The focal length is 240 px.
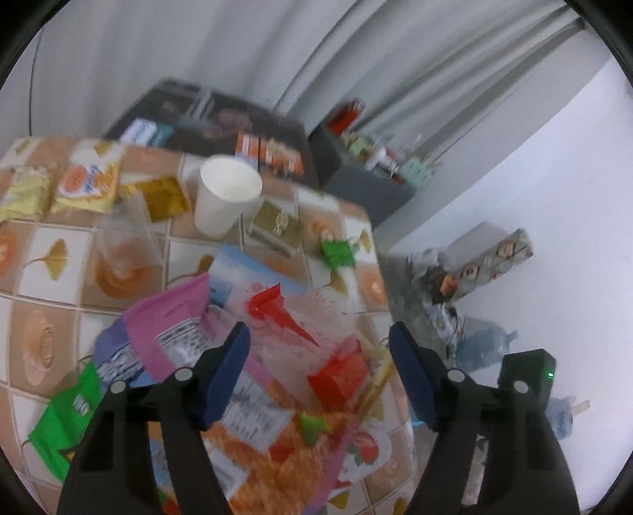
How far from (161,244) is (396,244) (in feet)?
4.42

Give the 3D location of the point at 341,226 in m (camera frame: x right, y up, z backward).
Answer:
(0.046, 0.071, -0.434)

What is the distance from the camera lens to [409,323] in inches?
48.55

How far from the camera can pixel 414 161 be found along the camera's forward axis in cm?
103.1

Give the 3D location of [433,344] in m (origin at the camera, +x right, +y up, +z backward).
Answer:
(0.708, -0.469, -1.282)

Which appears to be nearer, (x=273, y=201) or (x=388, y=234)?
(x=273, y=201)

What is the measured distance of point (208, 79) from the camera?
24.32 inches

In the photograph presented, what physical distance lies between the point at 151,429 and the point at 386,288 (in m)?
1.25

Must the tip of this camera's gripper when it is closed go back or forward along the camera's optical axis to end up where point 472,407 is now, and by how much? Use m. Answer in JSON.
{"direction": "back", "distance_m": 0.077}

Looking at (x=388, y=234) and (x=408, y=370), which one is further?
(x=388, y=234)

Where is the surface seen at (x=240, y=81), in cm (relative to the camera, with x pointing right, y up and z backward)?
(-27.9, 68.0, -67.4)

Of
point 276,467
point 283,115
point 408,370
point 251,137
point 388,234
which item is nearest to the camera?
point 408,370

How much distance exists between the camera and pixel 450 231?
1.42 metres

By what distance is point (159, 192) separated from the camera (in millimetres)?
246

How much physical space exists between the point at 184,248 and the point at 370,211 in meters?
1.05

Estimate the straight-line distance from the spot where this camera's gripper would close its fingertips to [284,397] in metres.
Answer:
0.06

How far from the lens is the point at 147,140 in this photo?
13.52 inches

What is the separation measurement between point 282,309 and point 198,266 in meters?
0.14

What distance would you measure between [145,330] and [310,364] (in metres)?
0.12

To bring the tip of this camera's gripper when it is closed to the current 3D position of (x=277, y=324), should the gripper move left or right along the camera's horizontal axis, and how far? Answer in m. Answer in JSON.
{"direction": "left", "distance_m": 0.027}

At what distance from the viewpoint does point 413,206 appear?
129.5cm

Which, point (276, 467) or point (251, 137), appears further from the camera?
point (251, 137)

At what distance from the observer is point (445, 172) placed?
3.706 feet

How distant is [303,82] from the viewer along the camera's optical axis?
2.179 ft

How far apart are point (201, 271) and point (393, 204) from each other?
111.6 centimetres

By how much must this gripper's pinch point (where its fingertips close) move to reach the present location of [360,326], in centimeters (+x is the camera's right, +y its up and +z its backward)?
(6.7, -5.5, -21.8)

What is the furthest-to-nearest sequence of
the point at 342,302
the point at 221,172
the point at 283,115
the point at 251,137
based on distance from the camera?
the point at 283,115 > the point at 251,137 > the point at 342,302 > the point at 221,172
